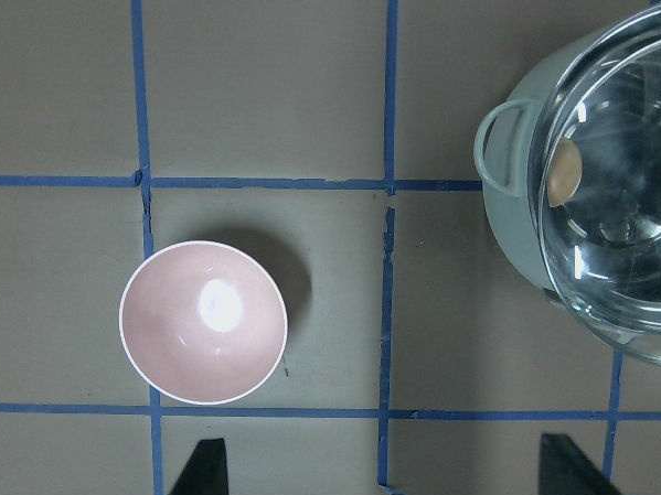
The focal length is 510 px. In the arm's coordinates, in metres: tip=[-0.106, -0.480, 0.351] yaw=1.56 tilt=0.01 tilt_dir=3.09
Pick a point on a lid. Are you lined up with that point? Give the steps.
Lid: pixel (612, 203)
Going straight down, the gripper lands at: (354, 285)
Gap right in the image ≈ 0.237 m
Gap up in the image ≈ 0.077 m
Image right, in the arm's axes = (cos(yaw), sin(yaw)) = (cos(1.56), sin(1.56)) = (0.011, 1.000)
Image up, in the arm's axes = (-sin(yaw), cos(yaw)) = (-1.000, 0.011)
Move = gap right · image right + gap up · image up = 0.237 · (0.011, 1.000) + 0.077 · (-1.000, 0.011) = (-0.074, 0.238) m
Target = tip + move = (-0.106, -0.480) + (-0.074, 0.238) = (-0.180, -0.242) m
Length of the move = √((-0.074)² + 0.238²) = 0.249 m
Lined up (within 0.02 m)? 0.249 ≥ 0.02, so no
